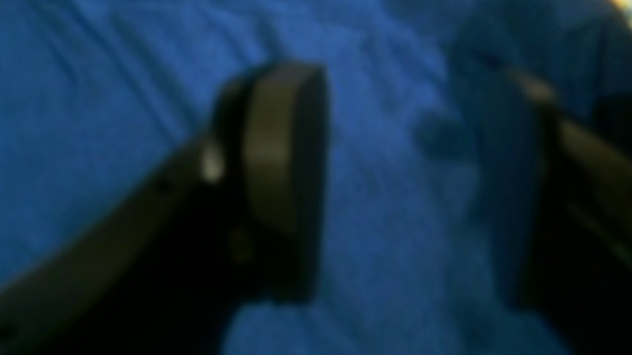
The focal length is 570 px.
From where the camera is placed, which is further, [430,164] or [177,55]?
[177,55]

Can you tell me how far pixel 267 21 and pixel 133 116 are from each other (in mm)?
78

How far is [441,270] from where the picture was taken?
192 millimetres

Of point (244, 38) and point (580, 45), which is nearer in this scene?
point (580, 45)

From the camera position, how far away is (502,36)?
173 mm

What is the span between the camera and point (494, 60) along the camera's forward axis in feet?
0.57

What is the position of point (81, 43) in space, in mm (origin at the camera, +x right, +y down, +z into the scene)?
(-105, -62, 270)

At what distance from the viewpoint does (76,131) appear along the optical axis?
27.6cm

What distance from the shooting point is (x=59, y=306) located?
0.07 m

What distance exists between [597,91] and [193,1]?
16.0cm

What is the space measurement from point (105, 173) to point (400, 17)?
153mm

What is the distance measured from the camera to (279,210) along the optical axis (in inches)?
3.62

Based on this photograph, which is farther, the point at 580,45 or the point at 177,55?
the point at 177,55

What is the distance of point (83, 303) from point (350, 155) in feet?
0.48

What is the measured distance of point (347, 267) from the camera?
210mm

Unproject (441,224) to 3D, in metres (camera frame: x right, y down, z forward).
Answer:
(0.043, 0.016, 0.190)

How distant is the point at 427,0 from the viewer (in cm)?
18.5

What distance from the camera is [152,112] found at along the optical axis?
0.25m

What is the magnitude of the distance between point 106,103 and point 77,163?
33mm

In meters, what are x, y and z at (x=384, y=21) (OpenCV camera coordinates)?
(0.024, -0.054, 0.193)

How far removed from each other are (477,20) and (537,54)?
23mm
